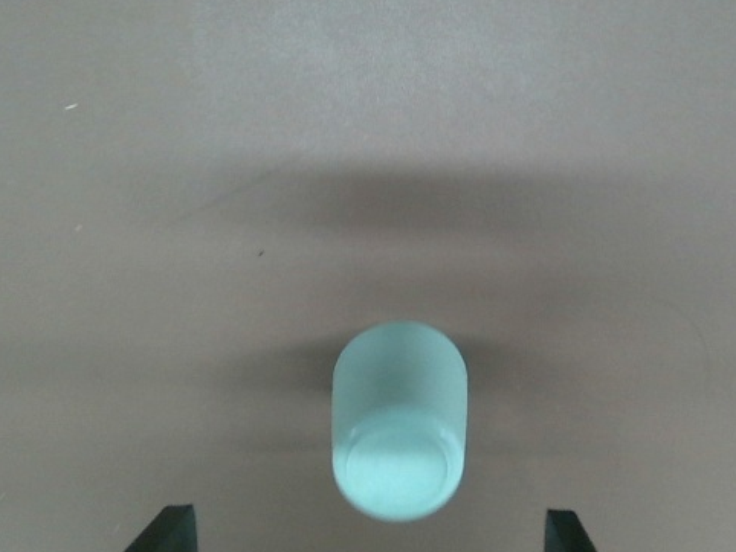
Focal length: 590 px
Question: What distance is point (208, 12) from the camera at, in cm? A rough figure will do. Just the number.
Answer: 28

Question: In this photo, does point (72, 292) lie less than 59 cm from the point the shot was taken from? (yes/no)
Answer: Yes.

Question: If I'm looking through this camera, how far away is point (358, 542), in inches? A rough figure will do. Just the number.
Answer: 14

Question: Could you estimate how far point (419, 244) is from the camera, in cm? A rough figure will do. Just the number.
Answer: 30

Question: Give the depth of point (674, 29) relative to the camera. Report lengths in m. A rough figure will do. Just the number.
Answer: 0.27

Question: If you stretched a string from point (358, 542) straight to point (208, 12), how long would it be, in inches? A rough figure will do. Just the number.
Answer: 12

